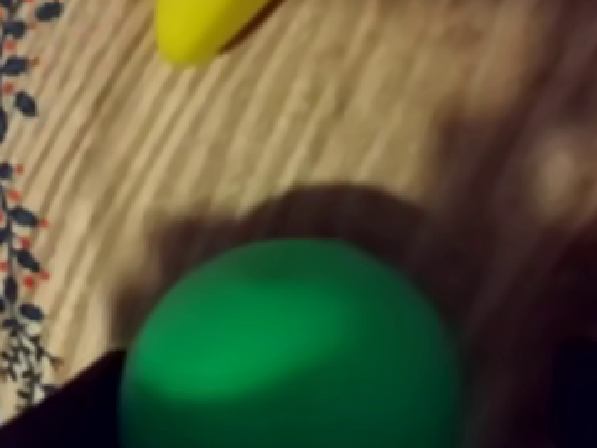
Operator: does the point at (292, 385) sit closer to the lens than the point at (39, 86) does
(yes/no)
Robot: Yes
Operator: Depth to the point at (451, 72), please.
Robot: 12.1cm
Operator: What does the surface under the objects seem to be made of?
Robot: It looks like wood, or something printed to look like wood grain.
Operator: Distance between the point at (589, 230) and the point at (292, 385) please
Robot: 7.0cm
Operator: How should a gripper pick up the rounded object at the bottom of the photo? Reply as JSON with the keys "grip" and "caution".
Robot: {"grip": "close evenly on opposite sides around its widest part", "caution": "squeeze gently and keep it from rolling away"}
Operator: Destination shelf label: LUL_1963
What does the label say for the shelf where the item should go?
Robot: The shelf label is LUL_1963.
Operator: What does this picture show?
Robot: A blurry close view of a smooth green rounded object, with the tip of a yellow object beyond it, on a brown striped surface with a pattern of dark leaves and red dots along the left side.
